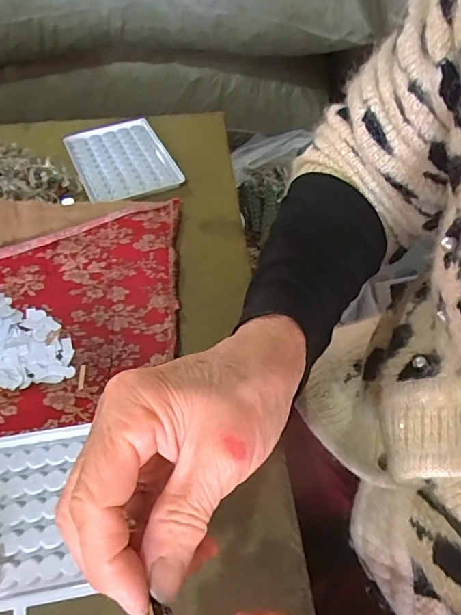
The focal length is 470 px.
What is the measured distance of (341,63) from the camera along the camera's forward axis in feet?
4.068

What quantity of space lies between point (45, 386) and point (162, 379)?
0.568 ft

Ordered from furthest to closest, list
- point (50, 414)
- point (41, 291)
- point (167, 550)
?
point (41, 291)
point (50, 414)
point (167, 550)

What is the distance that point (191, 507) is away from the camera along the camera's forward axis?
0.173 m

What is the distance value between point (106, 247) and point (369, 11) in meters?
1.054

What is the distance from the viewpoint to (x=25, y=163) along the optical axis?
17.36 inches

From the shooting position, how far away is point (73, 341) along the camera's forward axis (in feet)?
1.135

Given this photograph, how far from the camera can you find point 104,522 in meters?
0.157

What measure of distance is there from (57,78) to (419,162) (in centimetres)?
113.4

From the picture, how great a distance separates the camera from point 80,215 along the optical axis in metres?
0.413

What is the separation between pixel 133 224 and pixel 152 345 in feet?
0.420

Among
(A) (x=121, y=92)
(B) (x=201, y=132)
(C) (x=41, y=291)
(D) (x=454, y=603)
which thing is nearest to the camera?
(D) (x=454, y=603)

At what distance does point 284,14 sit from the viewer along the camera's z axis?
1.143 metres

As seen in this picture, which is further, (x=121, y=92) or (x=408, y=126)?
(x=121, y=92)

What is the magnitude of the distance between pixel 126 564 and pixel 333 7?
1201 millimetres

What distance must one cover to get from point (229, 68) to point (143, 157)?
3.035 feet

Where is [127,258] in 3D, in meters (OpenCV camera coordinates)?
(-0.086, -0.040, 0.395)

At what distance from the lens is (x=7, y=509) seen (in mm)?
263

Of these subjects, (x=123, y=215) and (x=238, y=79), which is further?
(x=238, y=79)

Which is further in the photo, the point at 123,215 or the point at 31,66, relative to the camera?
the point at 31,66

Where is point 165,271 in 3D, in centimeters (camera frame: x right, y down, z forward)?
(-5.3, -2.9, 38.9)

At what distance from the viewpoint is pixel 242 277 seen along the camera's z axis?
0.397 meters

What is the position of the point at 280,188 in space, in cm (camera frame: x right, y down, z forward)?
(9.7, -22.9, 92.7)
